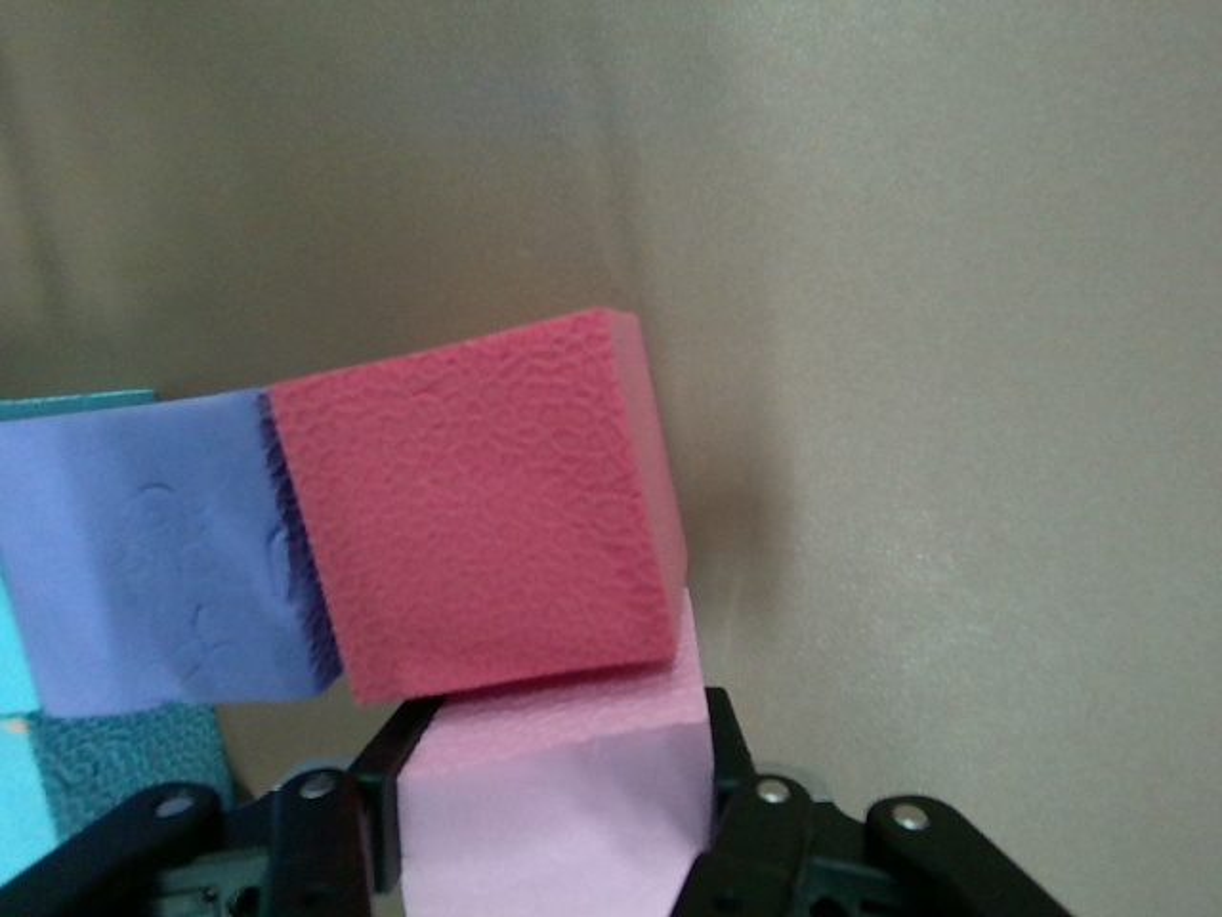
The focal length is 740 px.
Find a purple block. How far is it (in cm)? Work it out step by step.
Position in the image: (144, 554)
Endpoints: (143, 405), (179, 701)
Apparent span = √((179 - 143)² + (701 - 405)²) = 298 px
Physical span ≈ 5.5 cm
Depth = focal length × physical span / apparent span = 740 × 5.5 / 298 = 13.7 cm
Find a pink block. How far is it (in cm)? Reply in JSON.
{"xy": [554, 801], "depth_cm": 12.4}
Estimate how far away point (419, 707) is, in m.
0.145
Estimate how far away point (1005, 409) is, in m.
0.165
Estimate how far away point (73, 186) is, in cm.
18.5
